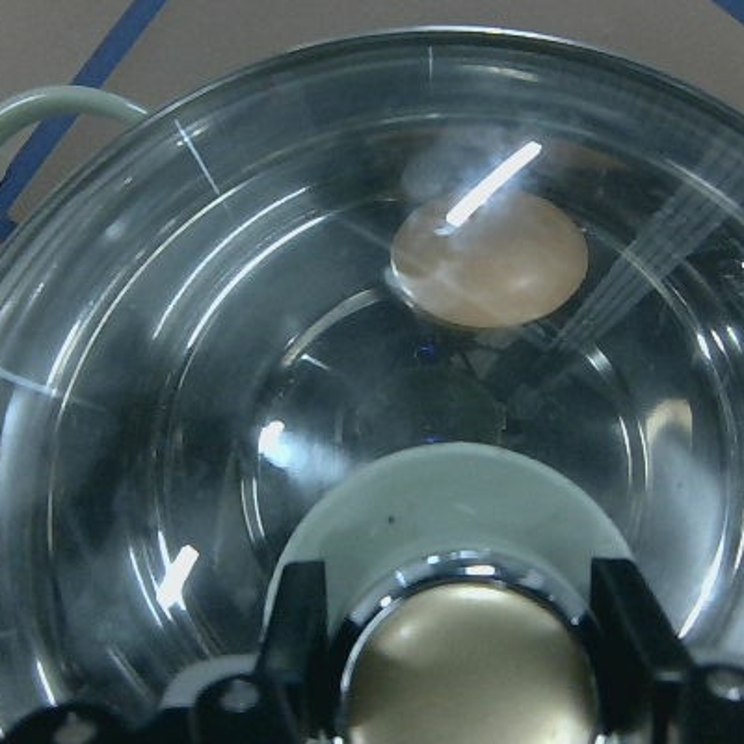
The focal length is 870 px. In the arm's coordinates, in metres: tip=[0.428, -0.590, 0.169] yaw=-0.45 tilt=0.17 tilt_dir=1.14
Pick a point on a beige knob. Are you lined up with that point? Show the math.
Beige knob: at (464, 670)
Going straight down, the gripper lands at: (456, 609)
Offset right in the image ≈ 0.000 m
Offset up in the image ≈ -0.001 m
Image right, in the arm's axes = (cos(yaw), sin(yaw)) = (cos(-0.45), sin(-0.45)) = (0.900, -0.435)
Image up, in the arm's axes = (-sin(yaw), cos(yaw)) = (0.435, 0.900)
Move = offset right × image right + offset up × image up = 0.000 × (0.900, -0.435) + (-0.001) × (0.435, 0.900) = (0.000, -0.001) m
Goal = tip + move = (0.428, -0.590) + (0.000, -0.001) = (0.428, -0.591) m
Distance to move = √(0.000² + (-0.001)²) = 0.001 m
Lined up (within 0.02 m)? 0.001 < 0.02, so yes
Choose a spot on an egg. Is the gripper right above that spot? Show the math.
Egg: at (486, 257)
Going straight down, the gripper lands at: (456, 609)
Offset right in the image ≈ 0.017 m
Offset up in the image ≈ 0.076 m
Image right, in the arm's axes = (cos(yaw), sin(yaw)) = (cos(-0.45), sin(-0.45)) = (0.900, -0.435)
Image up, in the arm's axes = (-sin(yaw), cos(yaw)) = (0.435, 0.900)
Move = offset right × image right + offset up × image up = 0.017 × (0.900, -0.435) + 0.076 × (0.435, 0.900) = (0.048, 0.061) m
Goal = tip + move = (0.428, -0.590) + (0.048, 0.061) = (0.476, -0.529) m
Distance to move = √(0.048² + 0.061²) = 0.078 m
Lined up (within 0.02 m)? 0.078 ≥ 0.02, so no
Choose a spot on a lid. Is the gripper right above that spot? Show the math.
Lid: at (129, 411)
Going straight down, the gripper lands at: (456, 609)
Offset right in the image ≈ -0.085 m
Offset up in the image ≈ 0.032 m
Image right, in the arm's axes = (cos(yaw), sin(yaw)) = (cos(-0.45), sin(-0.45)) = (0.900, -0.435)
Image up, in the arm's axes = (-sin(yaw), cos(yaw)) = (0.435, 0.900)
Move = offset right × image right + offset up × image up = -0.085 × (0.900, -0.435) + 0.032 × (0.435, 0.900) = (-0.063, 0.066) m
Goal = tip + move = (0.428, -0.590) + (-0.063, 0.066) = (0.365, -0.524) m
Distance to move = √((-0.063)² + 0.066²) = 0.091 m
Lined up (within 0.02 m)? 0.091 ≥ 0.02, so no
